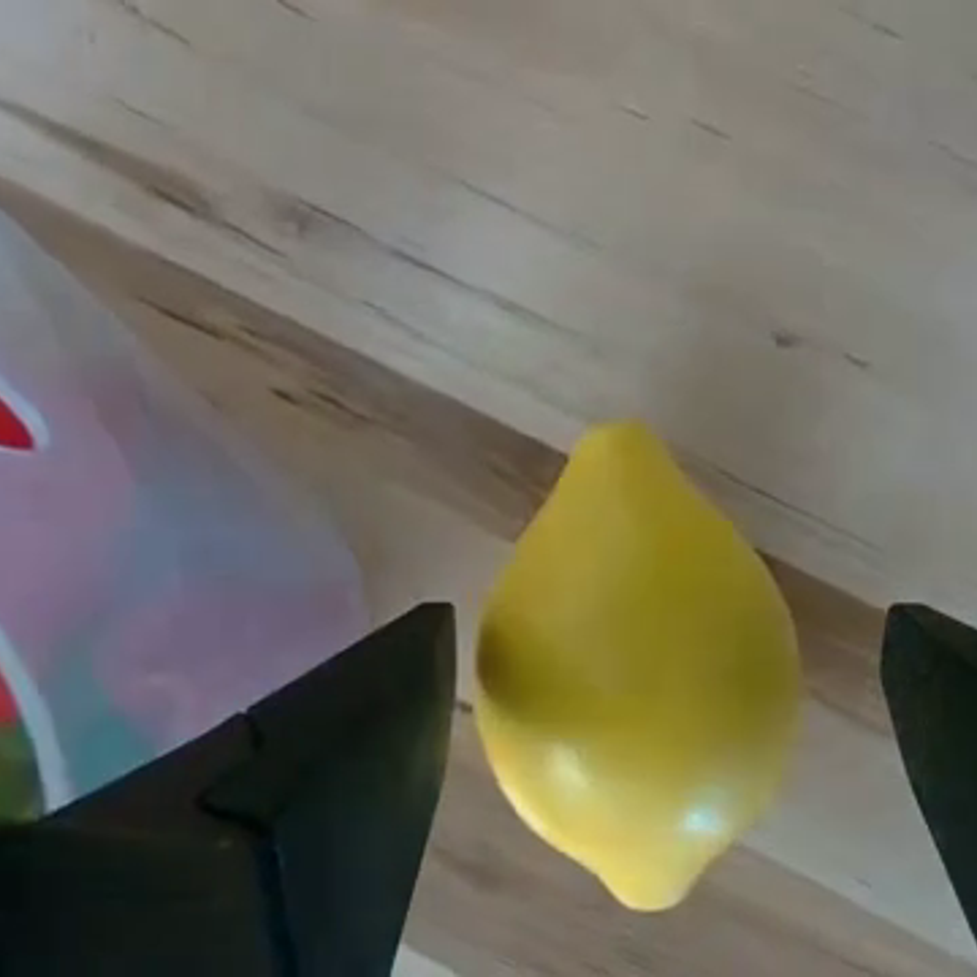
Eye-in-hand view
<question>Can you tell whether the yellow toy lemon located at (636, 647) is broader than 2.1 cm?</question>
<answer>Yes.</answer>
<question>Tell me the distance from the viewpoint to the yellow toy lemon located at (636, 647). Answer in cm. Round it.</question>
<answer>10</answer>
